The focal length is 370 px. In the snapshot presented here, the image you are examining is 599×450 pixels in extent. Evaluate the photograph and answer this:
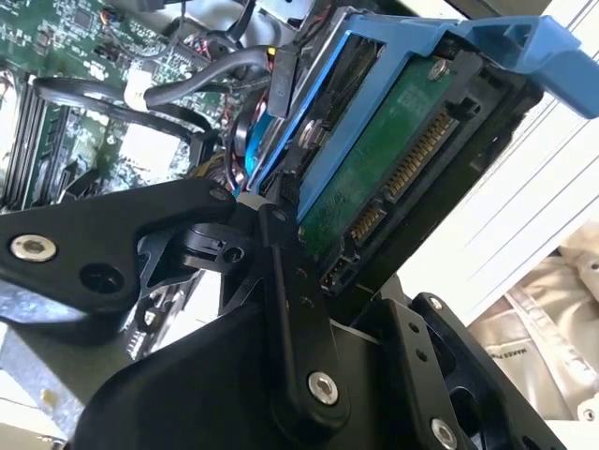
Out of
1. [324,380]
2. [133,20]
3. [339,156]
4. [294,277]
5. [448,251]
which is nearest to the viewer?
[324,380]

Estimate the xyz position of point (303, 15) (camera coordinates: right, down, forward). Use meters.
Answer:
(0.003, -0.127, 0.225)

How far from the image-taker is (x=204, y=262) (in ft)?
0.33

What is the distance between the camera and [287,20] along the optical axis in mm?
226

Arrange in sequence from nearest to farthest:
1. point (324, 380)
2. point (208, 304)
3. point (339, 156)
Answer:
point (324, 380) → point (339, 156) → point (208, 304)

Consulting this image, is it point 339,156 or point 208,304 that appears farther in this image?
point 208,304

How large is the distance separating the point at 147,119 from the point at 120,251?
0.432 feet

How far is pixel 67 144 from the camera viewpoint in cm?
34.4

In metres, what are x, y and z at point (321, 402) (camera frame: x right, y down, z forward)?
(0.004, 0.029, 0.061)

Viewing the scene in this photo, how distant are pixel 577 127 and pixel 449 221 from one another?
0.15m

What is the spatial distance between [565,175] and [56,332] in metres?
0.46

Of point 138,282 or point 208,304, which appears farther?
point 208,304

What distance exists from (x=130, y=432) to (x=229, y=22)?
32.2cm

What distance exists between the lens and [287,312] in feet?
0.25

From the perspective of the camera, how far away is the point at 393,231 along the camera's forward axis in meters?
0.10

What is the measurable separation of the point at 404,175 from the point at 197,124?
163 millimetres

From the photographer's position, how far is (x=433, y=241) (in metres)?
0.42

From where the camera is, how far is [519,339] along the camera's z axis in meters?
0.58

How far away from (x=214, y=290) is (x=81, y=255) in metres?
0.19

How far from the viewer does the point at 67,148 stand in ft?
1.13

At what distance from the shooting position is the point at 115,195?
0.08 meters

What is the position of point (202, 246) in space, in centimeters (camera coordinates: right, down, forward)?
(-2.6, 0.6, 10.0)

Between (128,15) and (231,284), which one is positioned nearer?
(231,284)
